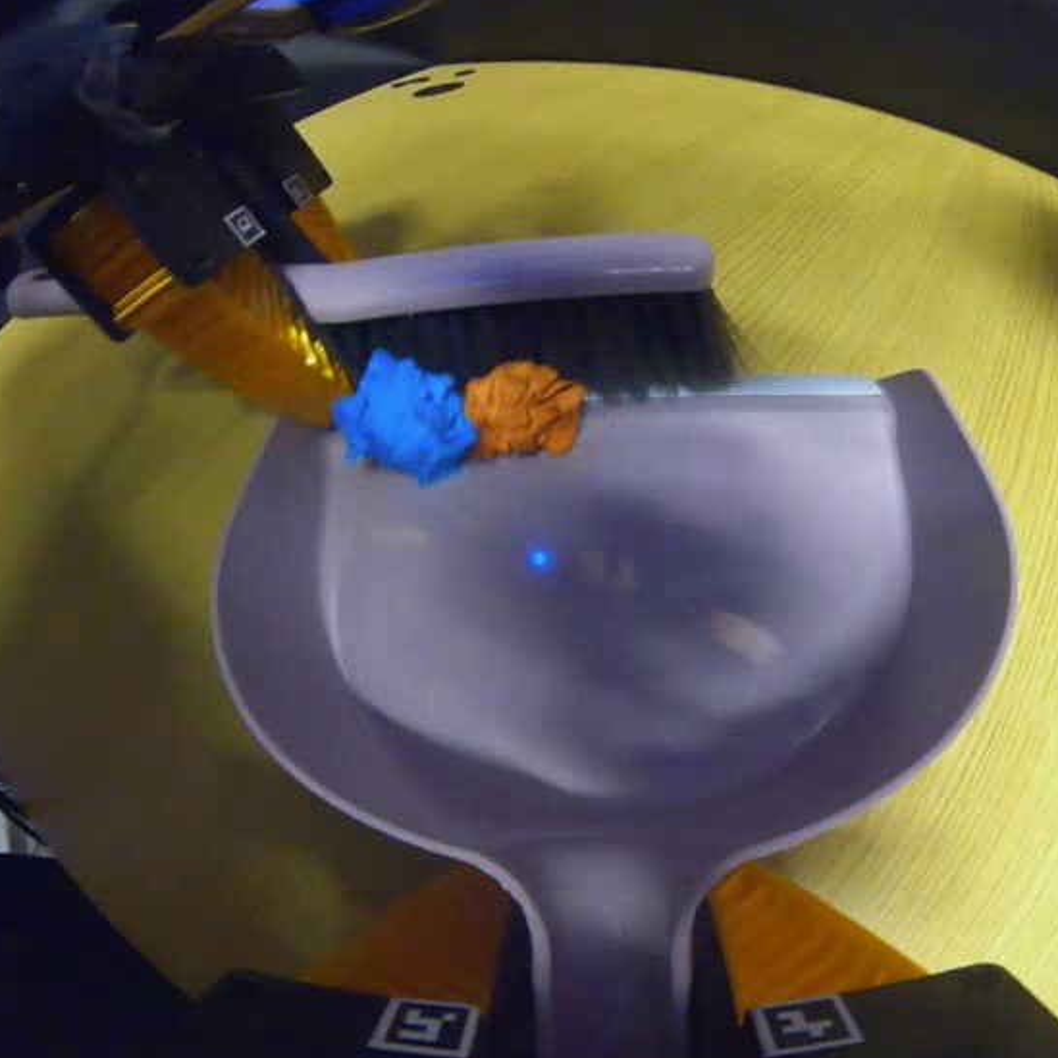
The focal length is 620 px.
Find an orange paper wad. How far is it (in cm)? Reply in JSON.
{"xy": [523, 409], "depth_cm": 16.4}
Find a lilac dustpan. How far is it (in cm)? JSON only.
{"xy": [623, 625], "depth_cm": 16.0}
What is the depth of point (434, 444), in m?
0.164
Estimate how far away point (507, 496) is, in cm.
17.5
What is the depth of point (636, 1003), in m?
0.081
